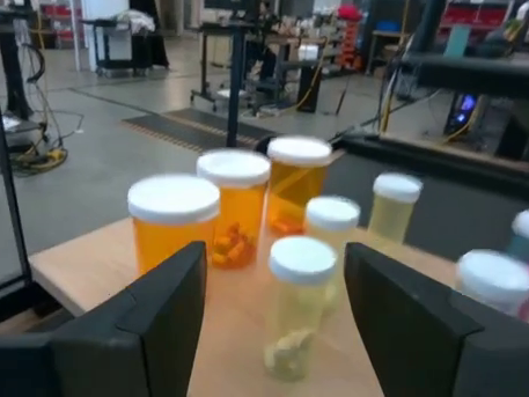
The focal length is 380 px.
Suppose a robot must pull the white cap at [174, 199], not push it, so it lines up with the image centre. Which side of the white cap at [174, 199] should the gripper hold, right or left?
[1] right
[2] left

[1]

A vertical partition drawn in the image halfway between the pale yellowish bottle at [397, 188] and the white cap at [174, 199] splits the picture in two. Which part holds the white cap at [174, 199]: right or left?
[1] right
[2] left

[2]

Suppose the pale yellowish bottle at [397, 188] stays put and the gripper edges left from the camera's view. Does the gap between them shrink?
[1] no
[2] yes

[1]

